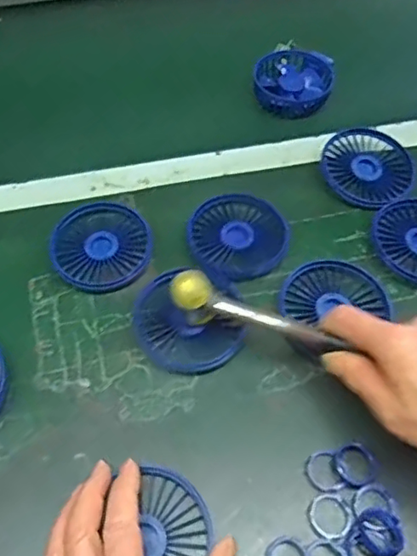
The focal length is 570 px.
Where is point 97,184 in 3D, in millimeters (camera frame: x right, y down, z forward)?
(-110, -93, 551)

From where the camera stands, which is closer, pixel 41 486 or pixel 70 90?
pixel 41 486

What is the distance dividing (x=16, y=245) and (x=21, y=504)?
0.695 ft

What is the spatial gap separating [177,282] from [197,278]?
0.051 feet

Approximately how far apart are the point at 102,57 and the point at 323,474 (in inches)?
27.58

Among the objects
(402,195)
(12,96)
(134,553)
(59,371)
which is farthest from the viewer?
(12,96)

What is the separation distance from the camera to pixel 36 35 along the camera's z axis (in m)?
0.823

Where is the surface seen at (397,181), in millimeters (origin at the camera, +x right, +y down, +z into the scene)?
(177, -92, 542)

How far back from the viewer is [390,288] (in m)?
0.491

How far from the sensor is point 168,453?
1.383ft

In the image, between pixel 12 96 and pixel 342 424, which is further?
pixel 12 96

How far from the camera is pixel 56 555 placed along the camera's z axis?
354mm

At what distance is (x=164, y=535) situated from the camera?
0.390 meters

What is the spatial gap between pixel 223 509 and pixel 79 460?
0.343 feet

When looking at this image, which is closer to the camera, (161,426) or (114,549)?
(114,549)

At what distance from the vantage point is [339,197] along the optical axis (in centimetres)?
53.5

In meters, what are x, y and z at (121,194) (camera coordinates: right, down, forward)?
(-0.083, -0.080, 0.530)

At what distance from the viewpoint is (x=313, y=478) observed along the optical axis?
0.417 metres

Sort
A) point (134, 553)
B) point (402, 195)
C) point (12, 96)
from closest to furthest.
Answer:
point (134, 553)
point (402, 195)
point (12, 96)

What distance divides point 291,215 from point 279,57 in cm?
23.4

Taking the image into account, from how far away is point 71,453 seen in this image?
421 millimetres

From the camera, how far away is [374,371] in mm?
386

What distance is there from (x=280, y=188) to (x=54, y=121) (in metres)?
0.506
